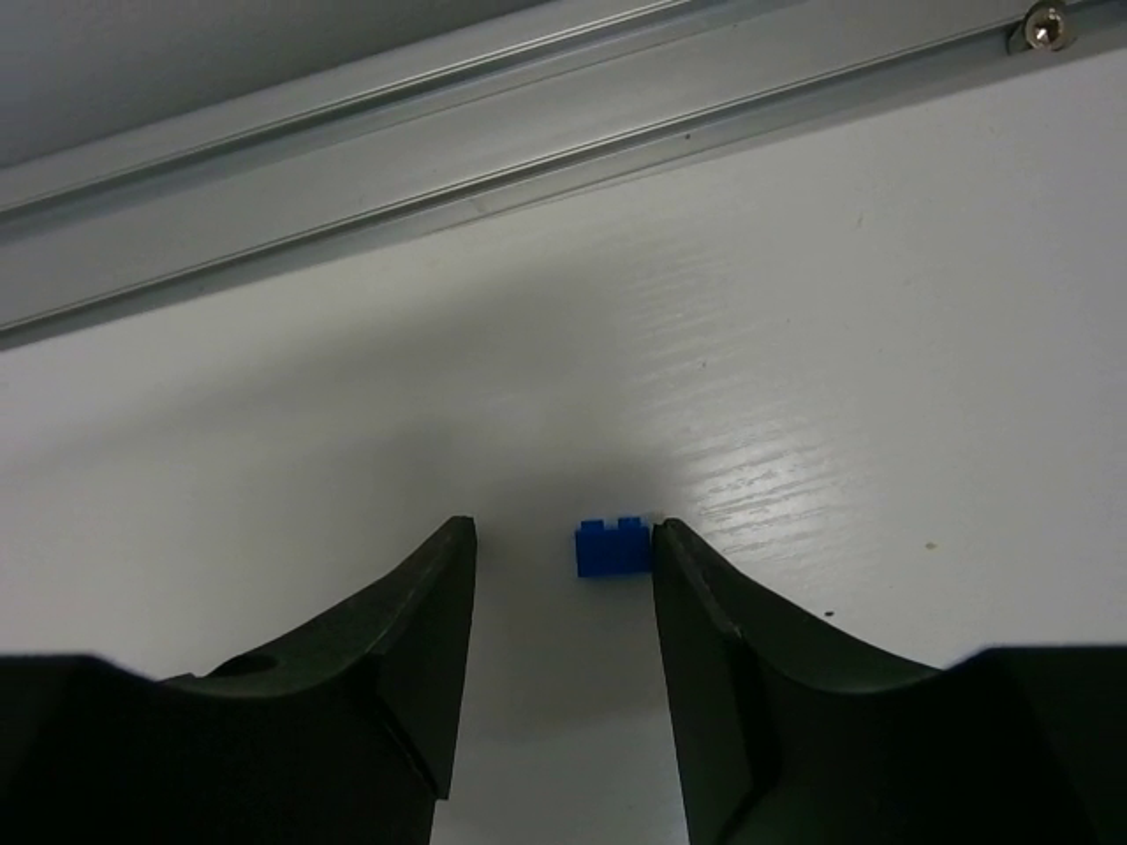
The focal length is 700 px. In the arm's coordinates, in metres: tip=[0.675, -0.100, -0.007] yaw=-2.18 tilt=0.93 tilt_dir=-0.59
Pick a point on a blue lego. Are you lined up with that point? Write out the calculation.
Blue lego: at (608, 550)
Spot straight below the gripper: (564, 530)
Offset right in the picture ≈ 0.010 m
Offset up in the picture ≈ -0.004 m
Picture right, in the arm's axes = (cos(yaw), sin(yaw)) = (cos(-2.18), sin(-2.18)) = (-0.572, -0.820)
Picture up, in the arm's axes = (-sin(yaw), cos(yaw)) = (0.820, -0.572)
Move = offset right · picture right + offset up · picture up = 0.010 · (-0.572, -0.820) + (-0.004) · (0.820, -0.572) = (-0.009, -0.006) m
New position = tip + move = (0.675, -0.100) + (-0.009, -0.006) = (0.666, -0.106) m
Length of the move = √((-0.009)² + (-0.006)²) = 0.011 m
Lined up (within 0.02 m)? 0.011 < 0.02, so yes
